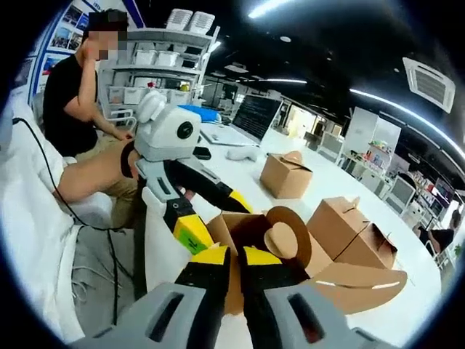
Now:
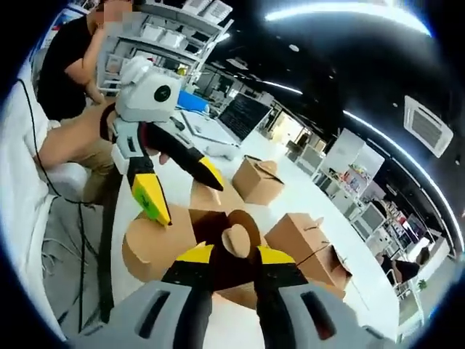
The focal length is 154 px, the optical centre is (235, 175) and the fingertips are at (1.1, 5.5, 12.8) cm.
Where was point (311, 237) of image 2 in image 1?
[351, 219]
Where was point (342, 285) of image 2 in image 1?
[390, 262]
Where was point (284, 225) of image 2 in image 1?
[323, 212]
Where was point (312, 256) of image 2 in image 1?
[356, 237]
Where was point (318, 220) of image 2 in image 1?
[355, 201]
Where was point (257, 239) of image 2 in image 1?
[304, 232]
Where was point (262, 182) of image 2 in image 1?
[291, 173]
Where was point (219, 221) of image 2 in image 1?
[257, 224]
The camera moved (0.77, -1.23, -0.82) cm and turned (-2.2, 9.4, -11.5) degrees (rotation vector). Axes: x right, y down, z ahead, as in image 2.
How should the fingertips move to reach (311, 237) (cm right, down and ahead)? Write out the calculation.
Match in image 1: (351, 219)
Lens distortion: too large to triangulate
Estimated depth ≈ 24.1 cm
Right of the camera ≈ 14.1 cm
Down from the camera ≈ 11.4 cm
From the fingertips = (right, down, depth) − fingertips = (14.1, 11.4, 24.1) − (1.1, 5.5, 12.8) = (13.0, 5.9, 11.3) cm
Would closing now pinch that exact spot? no
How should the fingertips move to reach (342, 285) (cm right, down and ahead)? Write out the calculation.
Match in image 1: (390, 262)
Lens distortion: too large to triangulate
Estimated depth ≈ 15.8 cm
Right of the camera ≈ 18.1 cm
Down from the camera ≈ 18.5 cm
From the fingertips = (right, down, depth) − fingertips = (18.1, 18.5, 15.8) − (1.1, 5.5, 12.8) = (17.0, 13.0, 3.0) cm
Would closing now pinch that exact spot? no
